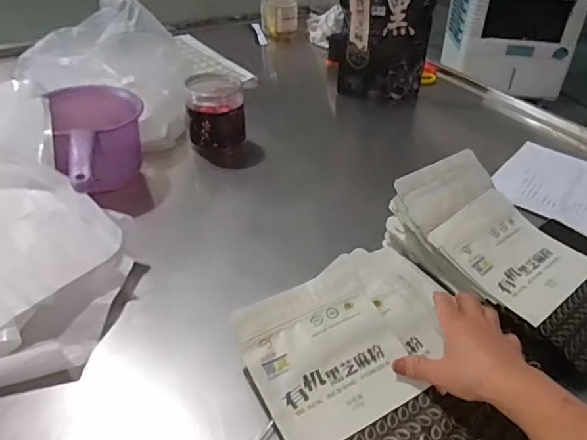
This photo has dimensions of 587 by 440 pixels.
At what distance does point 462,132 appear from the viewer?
42.67 inches

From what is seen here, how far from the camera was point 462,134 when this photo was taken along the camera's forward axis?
42.70 inches

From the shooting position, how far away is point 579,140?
2.994 ft

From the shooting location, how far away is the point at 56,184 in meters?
0.615

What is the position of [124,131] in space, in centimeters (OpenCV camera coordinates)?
(-21.8, -11.8, 73.5)

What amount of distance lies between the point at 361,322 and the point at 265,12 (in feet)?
3.279

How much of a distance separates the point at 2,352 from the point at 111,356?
88mm

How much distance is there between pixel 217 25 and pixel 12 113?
822 millimetres

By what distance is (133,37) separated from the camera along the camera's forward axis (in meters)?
0.850

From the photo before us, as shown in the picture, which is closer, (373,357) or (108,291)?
(373,357)

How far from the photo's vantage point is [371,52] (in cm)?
96.4

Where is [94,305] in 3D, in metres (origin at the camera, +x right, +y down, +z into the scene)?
(-0.196, 0.089, 0.562)

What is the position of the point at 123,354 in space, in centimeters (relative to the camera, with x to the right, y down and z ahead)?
(-16.5, 13.7, 54.7)

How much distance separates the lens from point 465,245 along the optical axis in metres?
0.552

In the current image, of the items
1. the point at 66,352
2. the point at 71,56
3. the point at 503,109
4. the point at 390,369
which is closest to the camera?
the point at 390,369

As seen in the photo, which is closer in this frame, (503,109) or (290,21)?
(503,109)

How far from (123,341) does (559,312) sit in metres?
0.454

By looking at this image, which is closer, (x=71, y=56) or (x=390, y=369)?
(x=390, y=369)

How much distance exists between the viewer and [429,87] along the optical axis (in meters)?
1.109

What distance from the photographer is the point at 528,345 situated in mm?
477

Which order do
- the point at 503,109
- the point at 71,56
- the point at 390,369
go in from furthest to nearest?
the point at 503,109
the point at 71,56
the point at 390,369

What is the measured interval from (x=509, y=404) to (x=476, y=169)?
0.355m

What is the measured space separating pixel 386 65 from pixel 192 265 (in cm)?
57.8
